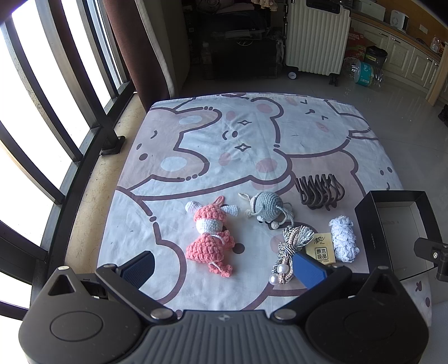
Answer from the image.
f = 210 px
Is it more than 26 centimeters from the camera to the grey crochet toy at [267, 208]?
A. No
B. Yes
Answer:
B
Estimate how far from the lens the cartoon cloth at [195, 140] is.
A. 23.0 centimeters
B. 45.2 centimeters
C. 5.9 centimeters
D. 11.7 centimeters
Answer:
B
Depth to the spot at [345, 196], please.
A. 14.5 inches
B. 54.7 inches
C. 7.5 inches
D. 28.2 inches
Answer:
A
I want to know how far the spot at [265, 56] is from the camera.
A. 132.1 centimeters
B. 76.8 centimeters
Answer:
B
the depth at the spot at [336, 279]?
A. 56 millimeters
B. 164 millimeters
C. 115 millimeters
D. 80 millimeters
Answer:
D
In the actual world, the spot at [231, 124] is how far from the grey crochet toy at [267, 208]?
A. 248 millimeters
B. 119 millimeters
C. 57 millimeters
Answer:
A
